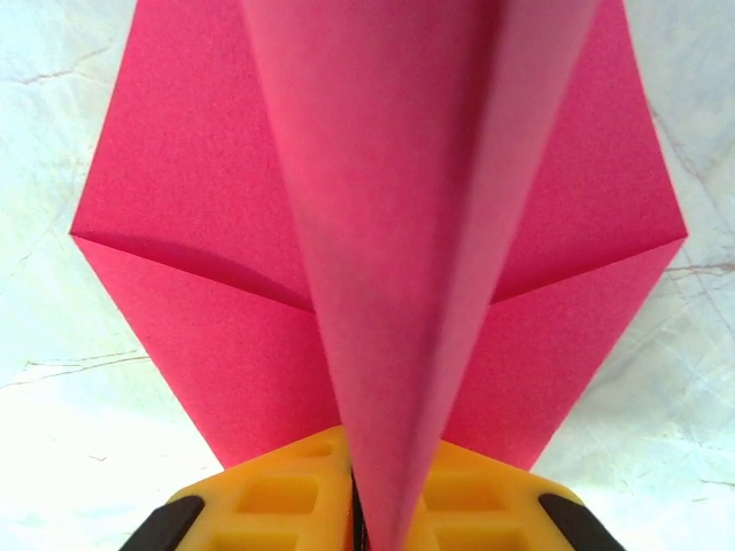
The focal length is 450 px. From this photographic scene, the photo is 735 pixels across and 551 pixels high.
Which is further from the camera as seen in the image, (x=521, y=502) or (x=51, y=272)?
(x=51, y=272)

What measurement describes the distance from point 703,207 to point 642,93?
0.069ft

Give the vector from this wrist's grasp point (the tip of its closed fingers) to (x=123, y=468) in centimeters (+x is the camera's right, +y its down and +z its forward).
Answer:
(-5.6, 0.9, 1.0)

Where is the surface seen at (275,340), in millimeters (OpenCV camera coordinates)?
(-16, 12, 83)

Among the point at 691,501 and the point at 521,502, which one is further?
the point at 691,501

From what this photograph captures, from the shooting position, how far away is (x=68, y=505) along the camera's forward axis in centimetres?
10.9

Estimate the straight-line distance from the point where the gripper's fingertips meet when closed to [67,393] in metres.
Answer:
0.066

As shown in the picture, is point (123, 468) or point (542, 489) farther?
point (123, 468)

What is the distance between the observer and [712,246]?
72 millimetres

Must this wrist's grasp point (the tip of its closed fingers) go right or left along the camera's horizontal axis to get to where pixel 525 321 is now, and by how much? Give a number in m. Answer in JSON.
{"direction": "right", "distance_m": 0.026}

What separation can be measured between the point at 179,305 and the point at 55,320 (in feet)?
0.100

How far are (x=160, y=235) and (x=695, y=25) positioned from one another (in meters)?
0.087

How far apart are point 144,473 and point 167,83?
8.4 cm

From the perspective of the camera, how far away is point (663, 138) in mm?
67

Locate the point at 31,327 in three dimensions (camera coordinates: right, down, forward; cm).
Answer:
(-6.8, 1.0, 9.2)

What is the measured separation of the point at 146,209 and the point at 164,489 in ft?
0.221

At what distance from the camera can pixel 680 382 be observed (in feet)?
0.265

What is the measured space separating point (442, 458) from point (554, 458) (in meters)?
0.030

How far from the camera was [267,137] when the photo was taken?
7.1 cm

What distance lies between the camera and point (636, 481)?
0.292 feet

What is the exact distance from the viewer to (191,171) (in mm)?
74

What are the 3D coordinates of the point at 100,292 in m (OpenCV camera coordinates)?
(-0.051, 0.003, 0.087)

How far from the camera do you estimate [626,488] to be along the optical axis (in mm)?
90

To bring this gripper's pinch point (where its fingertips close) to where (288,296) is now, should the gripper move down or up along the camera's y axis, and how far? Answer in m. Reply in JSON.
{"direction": "up", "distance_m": 0.032}

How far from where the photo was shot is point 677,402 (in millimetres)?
82
